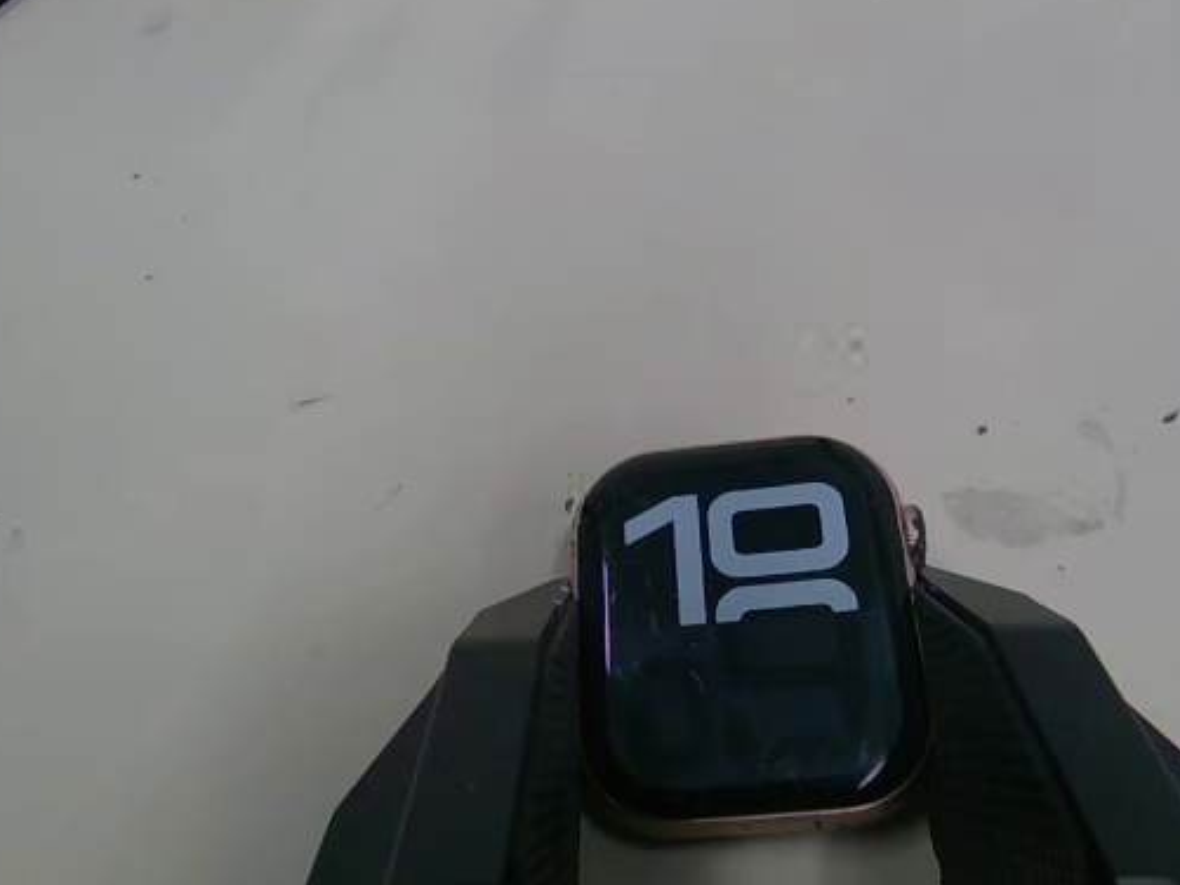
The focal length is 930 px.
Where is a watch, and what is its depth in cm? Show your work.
Pixel: (745, 570)
Edge pixels: (745, 442), (757, 828)
Size in the image = √((757 - 745)² + (828 - 442)²) = 386 px
Physical size ≈ 4.1 cm
Depth = focal length · physical size / size in the image = 930 · 4.1 / 386 = 9.9 cm
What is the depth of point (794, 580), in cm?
9.4
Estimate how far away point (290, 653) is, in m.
0.11
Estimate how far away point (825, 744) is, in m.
0.09
